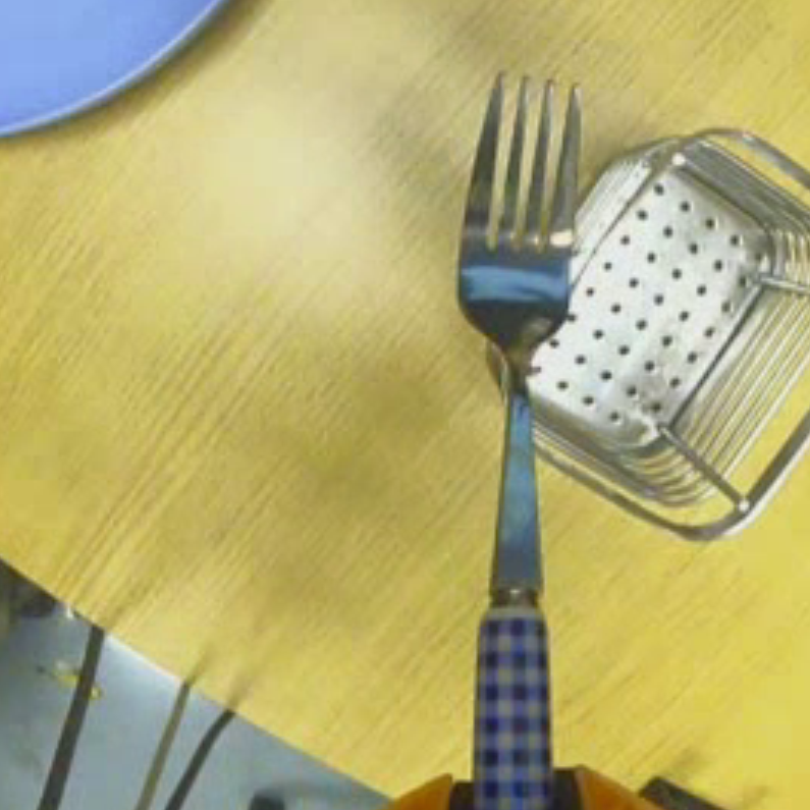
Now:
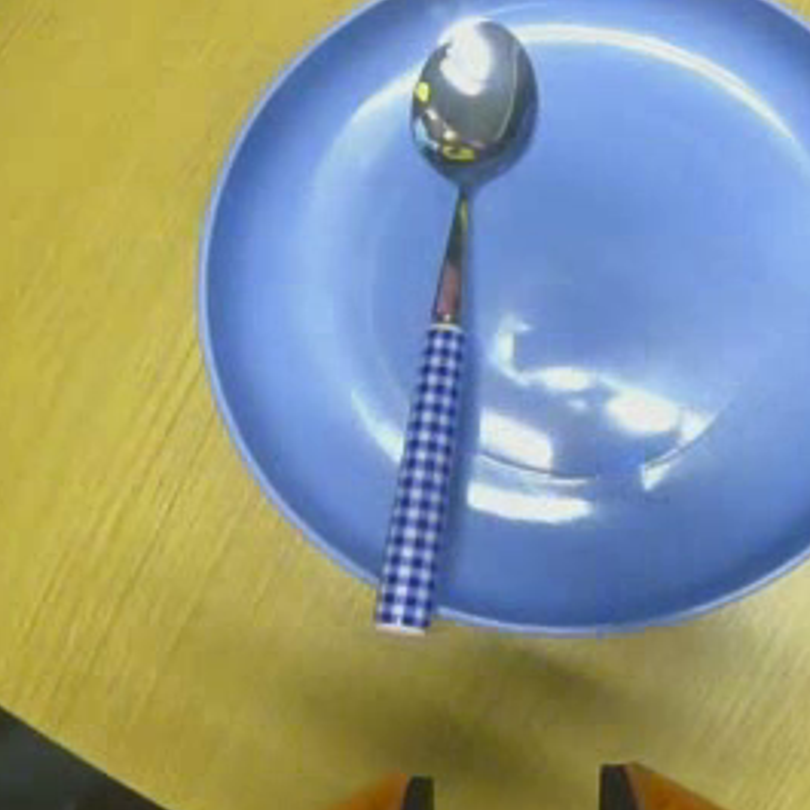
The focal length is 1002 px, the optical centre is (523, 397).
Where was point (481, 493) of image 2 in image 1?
out of view
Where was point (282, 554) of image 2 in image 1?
out of view
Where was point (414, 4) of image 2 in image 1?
out of view
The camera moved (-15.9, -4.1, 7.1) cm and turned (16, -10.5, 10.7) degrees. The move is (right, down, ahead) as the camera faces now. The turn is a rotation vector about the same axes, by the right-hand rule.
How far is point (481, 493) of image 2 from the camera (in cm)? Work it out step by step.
In image 1: out of view, so can't triangulate
Depth by eye ≈ 27.4 cm
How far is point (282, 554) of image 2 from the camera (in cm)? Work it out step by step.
In image 1: out of view, so can't triangulate
Depth by eye ≈ 28.5 cm
